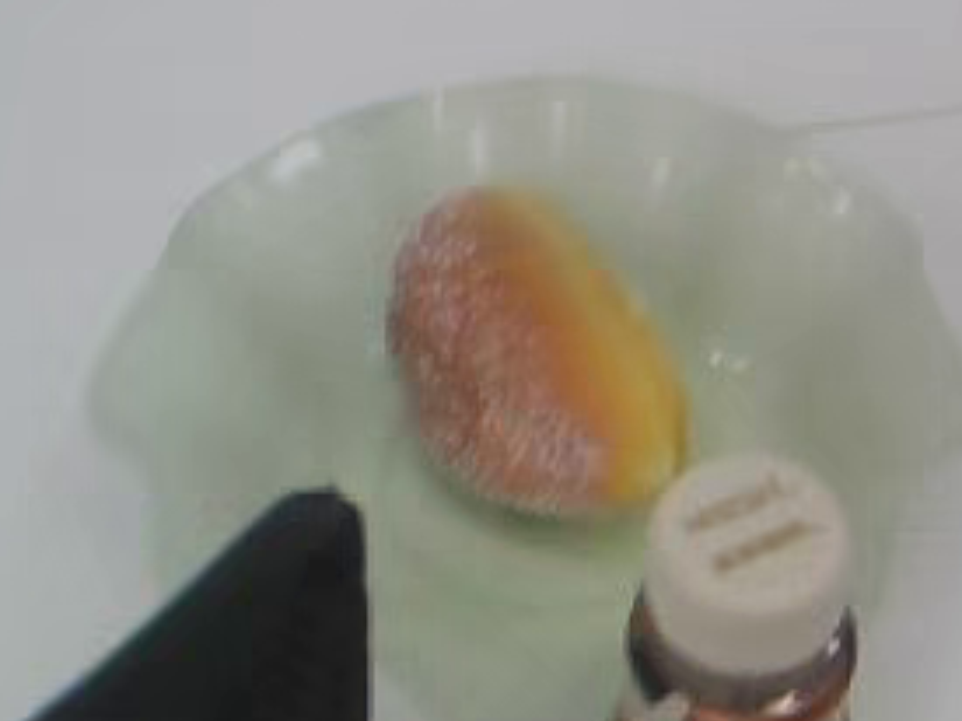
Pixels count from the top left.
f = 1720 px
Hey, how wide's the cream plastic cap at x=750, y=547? 0.031 meters
